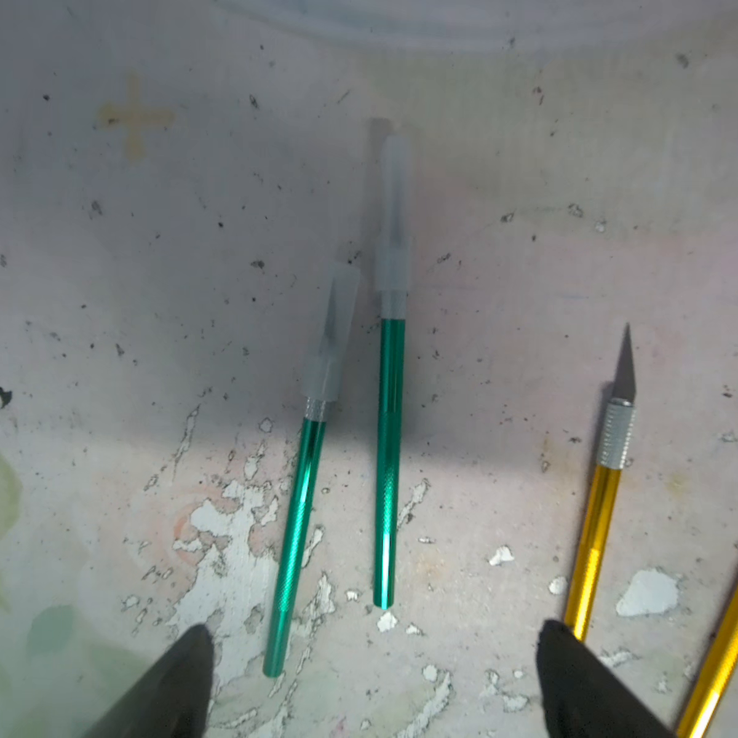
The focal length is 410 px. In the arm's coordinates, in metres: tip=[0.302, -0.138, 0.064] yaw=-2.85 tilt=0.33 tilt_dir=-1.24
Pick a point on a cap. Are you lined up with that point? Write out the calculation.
Cap: pixel (395, 218)
Where the gripper would land: (377, 527)
Gap right in the image ≈ 0.006 m
Gap up in the image ≈ 0.095 m
Image right, in the arm's axes = (cos(yaw), sin(yaw)) = (cos(-2.85), sin(-2.85)) = (-0.958, -0.287)
Image up, in the arm's axes = (-sin(yaw), cos(yaw)) = (0.287, -0.958)
Move = gap right × image right + gap up × image up = 0.006 × (-0.958, -0.287) + 0.095 × (0.287, -0.958) = (0.022, -0.093) m
New position = tip + move = (0.302, -0.138) + (0.022, -0.093) = (0.324, -0.231) m
Distance to move = √(0.022² + (-0.093)²) = 0.096 m
Lined up (within 0.02 m)? 0.096 ≥ 0.02, so no
